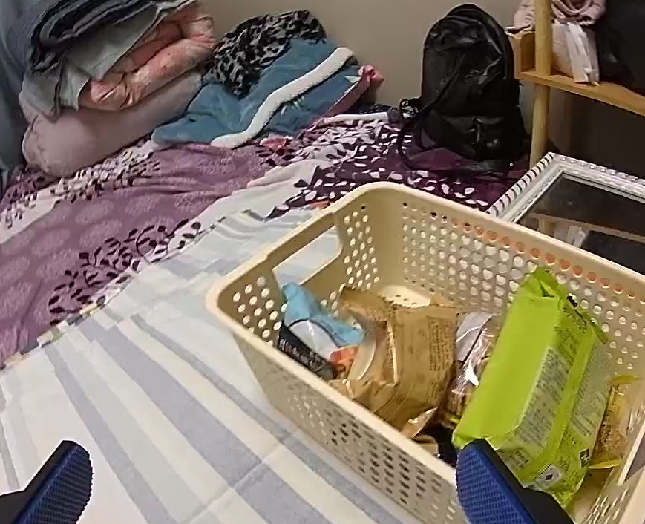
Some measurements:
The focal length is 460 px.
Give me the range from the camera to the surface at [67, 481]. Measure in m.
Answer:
Around 0.084 meters.
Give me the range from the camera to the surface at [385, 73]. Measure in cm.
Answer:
Close to 118.6 centimeters.
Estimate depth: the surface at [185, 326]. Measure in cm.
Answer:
Looks like 46.1 centimeters.
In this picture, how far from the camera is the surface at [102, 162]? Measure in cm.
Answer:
121.0 centimeters from the camera.
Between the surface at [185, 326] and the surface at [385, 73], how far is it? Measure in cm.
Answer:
Around 98.9 centimeters, point to point.
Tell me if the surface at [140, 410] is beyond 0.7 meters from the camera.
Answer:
Nope.
